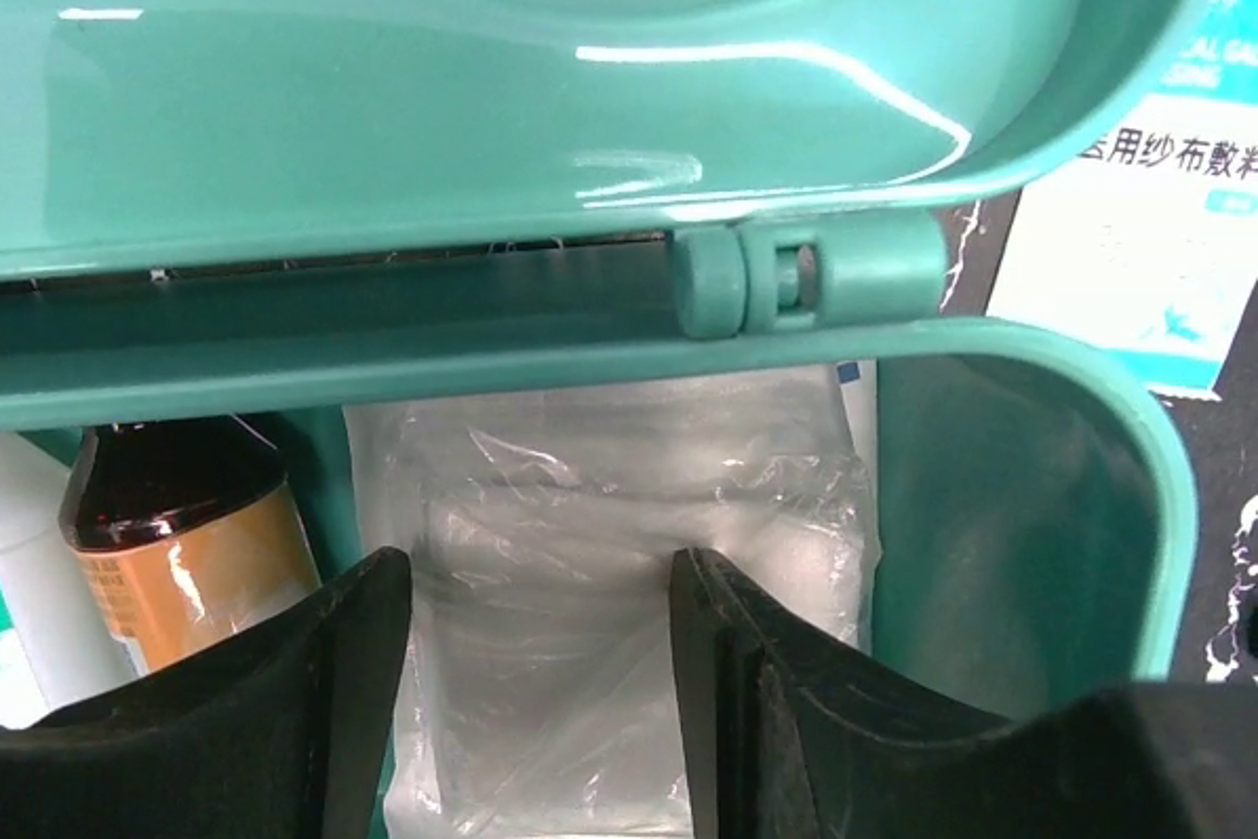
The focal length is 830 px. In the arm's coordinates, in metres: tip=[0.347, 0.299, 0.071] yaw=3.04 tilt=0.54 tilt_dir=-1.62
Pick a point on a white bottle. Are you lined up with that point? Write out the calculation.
White bottle: pixel (9, 641)
Spot straight below the gripper: (540, 562)
Offset right in the picture ~ -0.108 m
Offset up in the picture ~ -0.023 m
Picture right, in the arm's axes = (cos(yaw), sin(yaw)) = (cos(3.04), sin(3.04)) = (-0.995, 0.101)
Picture up, in the arm's axes = (-sin(yaw), cos(yaw)) = (-0.101, -0.995)
Move = offset right * picture right + offset up * picture up = -0.108 * (-0.995, 0.101) + (-0.023) * (-0.101, -0.995) = (0.110, 0.012) m
Target = tip + move = (0.347, 0.299) + (0.110, 0.012) = (0.457, 0.311) m
Length of the move = sqrt(0.110**2 + 0.012**2) = 0.111 m
Lined up (within 0.02 m)? 0.111 >= 0.02, so no
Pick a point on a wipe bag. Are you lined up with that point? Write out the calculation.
Wipe bag: pixel (538, 509)
Spot straight below the gripper: (540, 562)
Offset right in the picture ~ 0.001 m
Offset up in the picture ~ 0.013 m
Picture right, in the arm's axes = (cos(yaw), sin(yaw)) = (cos(3.04), sin(3.04)) = (-0.995, 0.101)
Picture up, in the arm's axes = (-sin(yaw), cos(yaw)) = (-0.101, -0.995)
Move = offset right * picture right + offset up * picture up = 0.001 * (-0.995, 0.101) + 0.013 * (-0.101, -0.995) = (-0.002, -0.013) m
Target = tip + move = (0.347, 0.299) + (-0.002, -0.013) = (0.345, 0.286) m
Length of the move = sqrt((-0.002)**2 + (-0.013)**2) = 0.013 m
Lined up (within 0.02 m)? 0.013 < 0.02, so yes
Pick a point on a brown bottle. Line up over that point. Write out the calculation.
Brown bottle: pixel (178, 515)
Spot straight below the gripper: (540, 562)
Offset right in the picture ~ -0.069 m
Offset up in the picture ~ 0.005 m
Picture right, in the arm's axes = (cos(yaw), sin(yaw)) = (cos(3.04), sin(3.04)) = (-0.995, 0.101)
Picture up, in the arm's axes = (-sin(yaw), cos(yaw)) = (-0.101, -0.995)
Move = offset right * picture right + offset up * picture up = -0.069 * (-0.995, 0.101) + 0.005 * (-0.101, -0.995) = (0.068, -0.012) m
Target = tip + move = (0.347, 0.299) + (0.068, -0.012) = (0.415, 0.287) m
Length of the move = sqrt(0.068**2 + (-0.012)**2) = 0.069 m
Already lined up (within 0.02 m)? 0.069 >= 0.02, so no
